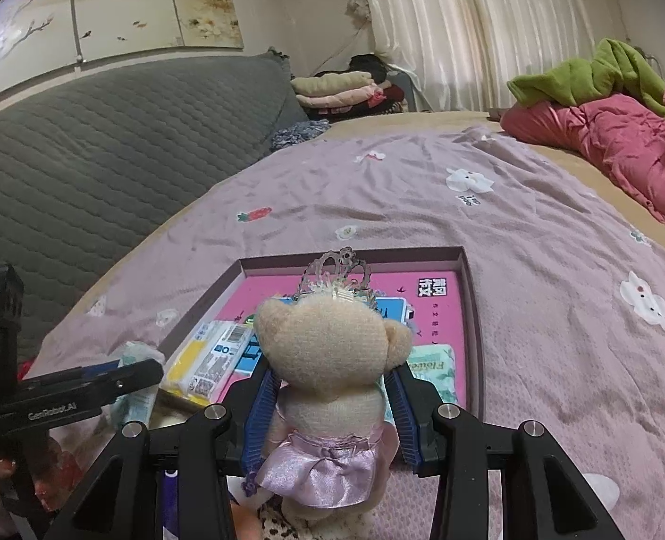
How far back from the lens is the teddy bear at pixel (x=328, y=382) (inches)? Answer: 3.8 inches.
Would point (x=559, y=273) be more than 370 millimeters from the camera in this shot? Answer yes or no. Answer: No.
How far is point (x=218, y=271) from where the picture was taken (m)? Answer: 0.430 meters.
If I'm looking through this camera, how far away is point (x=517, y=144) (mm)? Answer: 610 millimeters.
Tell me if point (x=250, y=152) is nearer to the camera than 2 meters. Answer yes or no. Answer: Yes.
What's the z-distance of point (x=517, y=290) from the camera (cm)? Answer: 25.7 centimeters.
